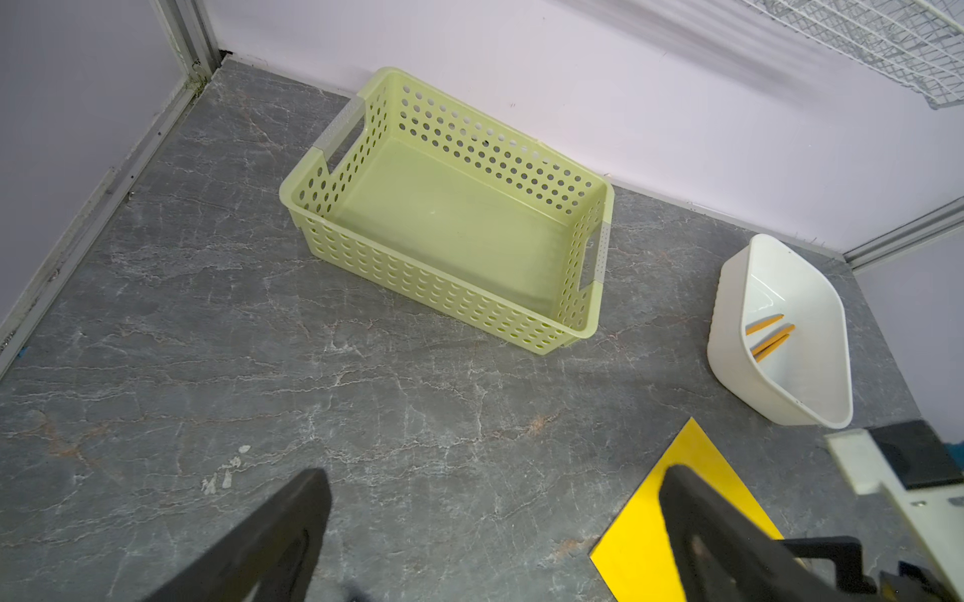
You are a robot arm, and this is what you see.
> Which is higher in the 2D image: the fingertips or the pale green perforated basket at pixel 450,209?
the pale green perforated basket at pixel 450,209
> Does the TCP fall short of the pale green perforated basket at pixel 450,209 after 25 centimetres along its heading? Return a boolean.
true
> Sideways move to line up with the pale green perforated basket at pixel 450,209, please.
left by 1.7 inches
